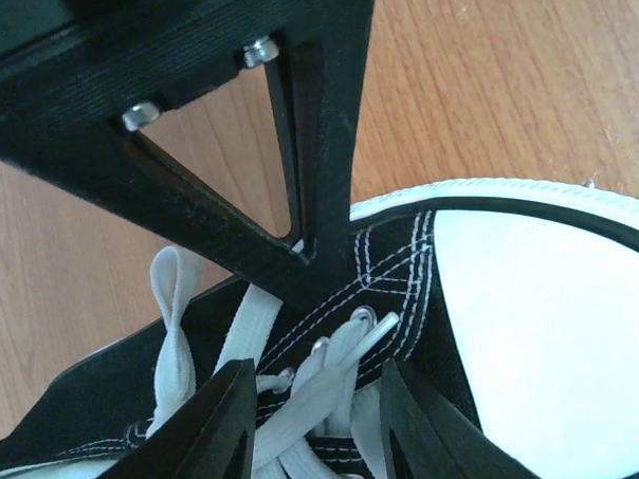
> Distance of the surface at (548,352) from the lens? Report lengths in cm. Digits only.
8.8
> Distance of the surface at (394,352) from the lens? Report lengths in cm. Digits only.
10.2
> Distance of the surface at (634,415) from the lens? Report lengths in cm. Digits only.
8.1
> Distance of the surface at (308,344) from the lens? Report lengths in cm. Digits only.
11.8
